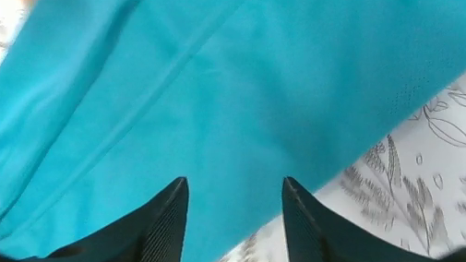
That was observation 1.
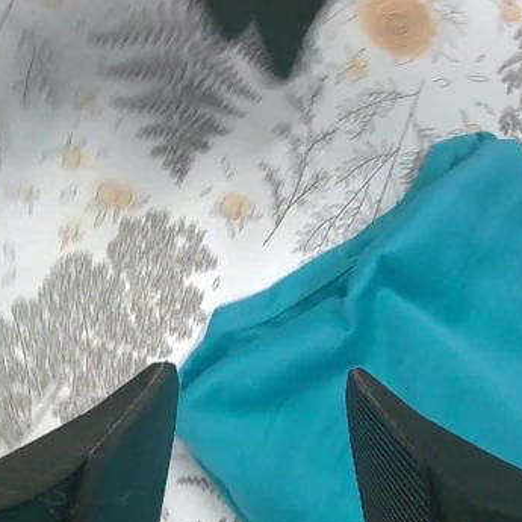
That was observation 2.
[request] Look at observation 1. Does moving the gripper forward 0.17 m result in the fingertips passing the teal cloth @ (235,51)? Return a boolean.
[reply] True
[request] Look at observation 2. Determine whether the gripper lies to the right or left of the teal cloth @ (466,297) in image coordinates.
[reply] Left
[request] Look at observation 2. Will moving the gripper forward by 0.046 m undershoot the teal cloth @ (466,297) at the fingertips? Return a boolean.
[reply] True
